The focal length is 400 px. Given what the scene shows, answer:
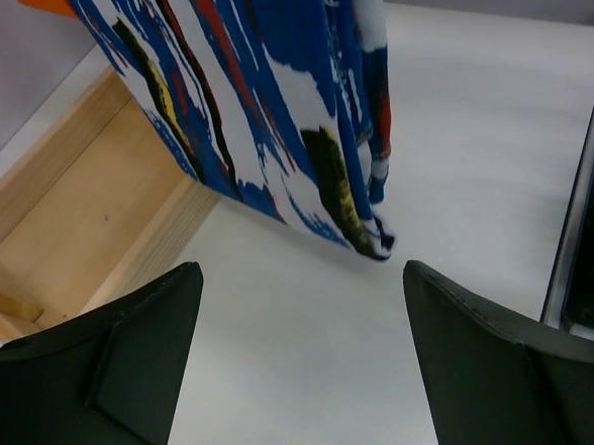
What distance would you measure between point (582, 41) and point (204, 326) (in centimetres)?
52.6

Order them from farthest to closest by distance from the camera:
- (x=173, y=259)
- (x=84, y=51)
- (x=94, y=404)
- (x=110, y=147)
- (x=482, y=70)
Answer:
1. (x=84, y=51)
2. (x=110, y=147)
3. (x=482, y=70)
4. (x=173, y=259)
5. (x=94, y=404)

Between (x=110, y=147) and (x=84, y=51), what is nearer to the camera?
(x=110, y=147)

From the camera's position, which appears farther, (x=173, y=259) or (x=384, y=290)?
(x=173, y=259)

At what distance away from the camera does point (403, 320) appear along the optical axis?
1.134ft

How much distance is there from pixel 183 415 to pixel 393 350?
193 millimetres

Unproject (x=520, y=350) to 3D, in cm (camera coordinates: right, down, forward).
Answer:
(3.9, 2.2, 6.8)

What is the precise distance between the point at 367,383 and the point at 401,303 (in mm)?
76

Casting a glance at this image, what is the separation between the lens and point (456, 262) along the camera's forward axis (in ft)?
1.18

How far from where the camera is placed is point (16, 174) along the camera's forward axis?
1.513 ft

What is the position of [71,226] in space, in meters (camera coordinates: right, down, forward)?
(-0.268, 0.005, 0.465)

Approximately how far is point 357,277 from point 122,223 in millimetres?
274

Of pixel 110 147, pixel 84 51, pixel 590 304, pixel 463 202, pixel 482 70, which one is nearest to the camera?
pixel 590 304

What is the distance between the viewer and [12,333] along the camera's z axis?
361mm

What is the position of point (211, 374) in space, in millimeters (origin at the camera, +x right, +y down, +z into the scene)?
(-78, 139, 358)

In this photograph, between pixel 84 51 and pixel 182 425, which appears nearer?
pixel 182 425

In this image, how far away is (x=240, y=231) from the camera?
42.1cm

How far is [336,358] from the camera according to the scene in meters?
0.34

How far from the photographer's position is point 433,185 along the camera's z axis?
1.313 ft

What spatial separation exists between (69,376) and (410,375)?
0.31 metres

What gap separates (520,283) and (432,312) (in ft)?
0.90

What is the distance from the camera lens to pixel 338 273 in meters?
0.38

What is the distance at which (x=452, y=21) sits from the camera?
50.2 centimetres
